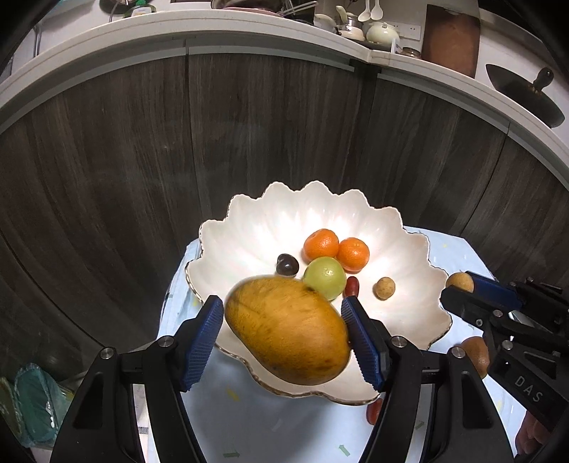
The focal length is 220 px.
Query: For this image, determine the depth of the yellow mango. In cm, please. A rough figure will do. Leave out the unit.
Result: 9
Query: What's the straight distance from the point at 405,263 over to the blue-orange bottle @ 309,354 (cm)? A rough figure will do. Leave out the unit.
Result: Not found
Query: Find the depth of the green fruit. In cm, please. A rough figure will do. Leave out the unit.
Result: 22
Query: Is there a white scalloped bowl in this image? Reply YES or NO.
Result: YES
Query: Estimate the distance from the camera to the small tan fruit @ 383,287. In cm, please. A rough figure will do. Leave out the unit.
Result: 24
